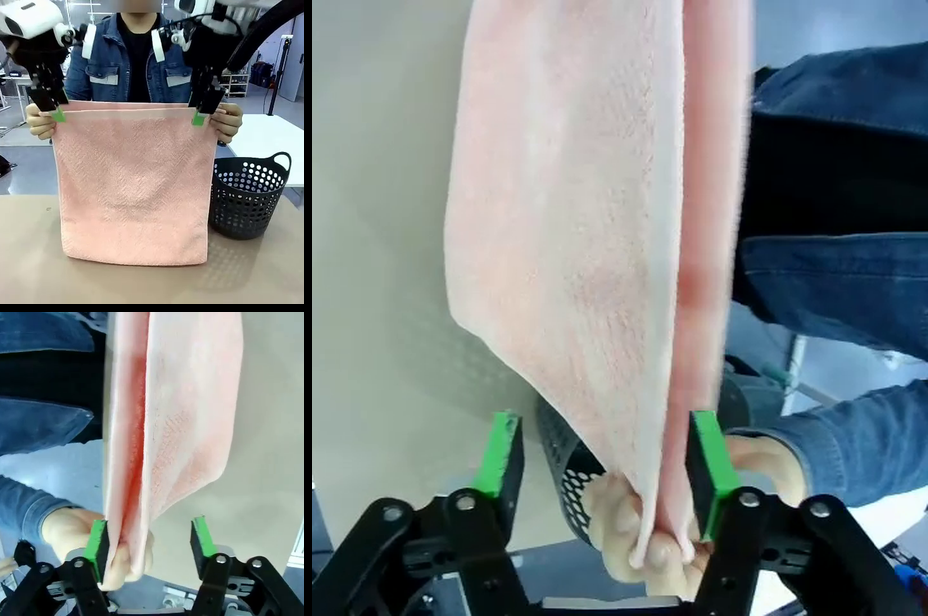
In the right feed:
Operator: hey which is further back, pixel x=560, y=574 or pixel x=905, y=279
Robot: Pixel x=560, y=574.
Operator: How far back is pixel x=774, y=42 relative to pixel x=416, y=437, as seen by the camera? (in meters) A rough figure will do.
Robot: 1.1 m.
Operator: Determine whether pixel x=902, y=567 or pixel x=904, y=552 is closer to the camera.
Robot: Pixel x=902, y=567.
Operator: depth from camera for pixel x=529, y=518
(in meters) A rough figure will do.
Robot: 0.7 m.
